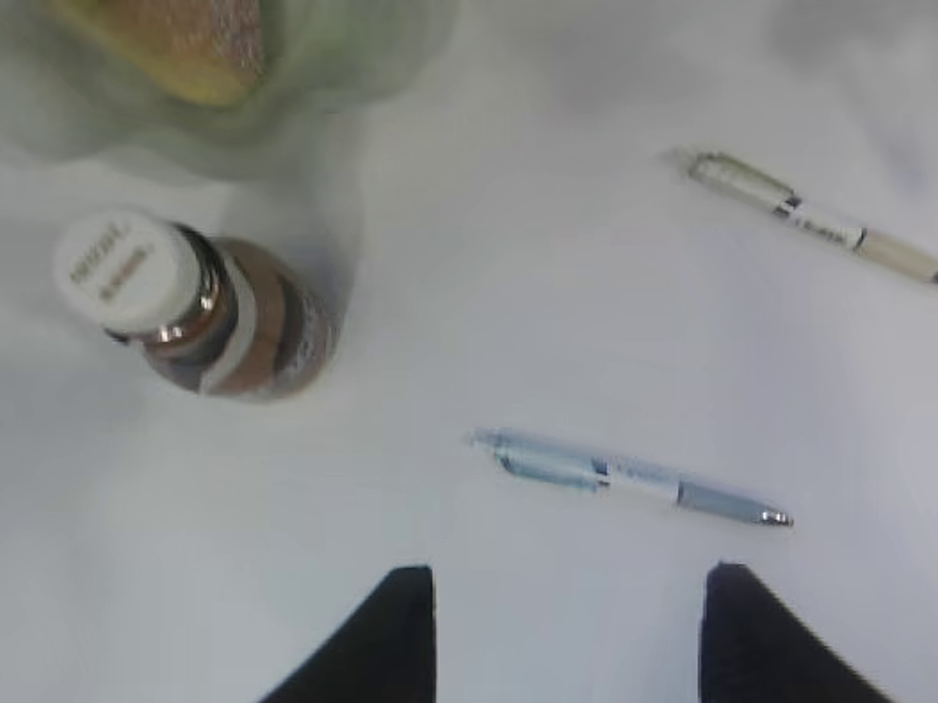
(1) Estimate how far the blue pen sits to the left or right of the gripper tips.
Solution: Right: 3 centimetres
